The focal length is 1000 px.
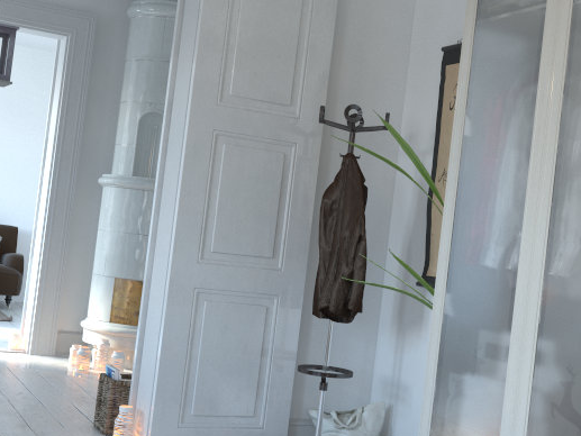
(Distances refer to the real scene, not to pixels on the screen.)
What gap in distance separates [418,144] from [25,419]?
237 cm

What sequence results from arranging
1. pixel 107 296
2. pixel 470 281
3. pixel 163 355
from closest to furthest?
pixel 163 355, pixel 470 281, pixel 107 296

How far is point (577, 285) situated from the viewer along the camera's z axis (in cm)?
477

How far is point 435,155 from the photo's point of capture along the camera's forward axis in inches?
183

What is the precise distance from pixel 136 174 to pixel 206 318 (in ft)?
9.15

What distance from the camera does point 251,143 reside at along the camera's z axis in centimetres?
460

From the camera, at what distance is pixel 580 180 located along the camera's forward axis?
491cm

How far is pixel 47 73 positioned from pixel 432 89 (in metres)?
7.32

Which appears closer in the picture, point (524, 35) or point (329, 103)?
point (329, 103)

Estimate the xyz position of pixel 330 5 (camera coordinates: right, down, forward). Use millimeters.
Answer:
(194, -1017, 4743)

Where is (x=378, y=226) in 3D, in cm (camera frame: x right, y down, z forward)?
(44, 4, 498)

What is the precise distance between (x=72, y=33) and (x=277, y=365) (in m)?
3.65

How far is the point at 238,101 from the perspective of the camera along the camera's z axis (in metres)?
4.57

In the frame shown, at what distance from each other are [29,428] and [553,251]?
2.70 meters

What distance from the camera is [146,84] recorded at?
7078 mm

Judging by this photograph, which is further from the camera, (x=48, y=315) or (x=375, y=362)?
(x=48, y=315)

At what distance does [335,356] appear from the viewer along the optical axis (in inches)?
193

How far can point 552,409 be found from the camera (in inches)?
195

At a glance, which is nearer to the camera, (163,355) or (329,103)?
(163,355)

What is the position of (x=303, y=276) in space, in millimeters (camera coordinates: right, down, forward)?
(65, 279, 4725)

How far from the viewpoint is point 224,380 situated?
4.58 metres

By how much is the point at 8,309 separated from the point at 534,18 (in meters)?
6.58

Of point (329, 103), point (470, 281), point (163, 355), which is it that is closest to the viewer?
point (163, 355)
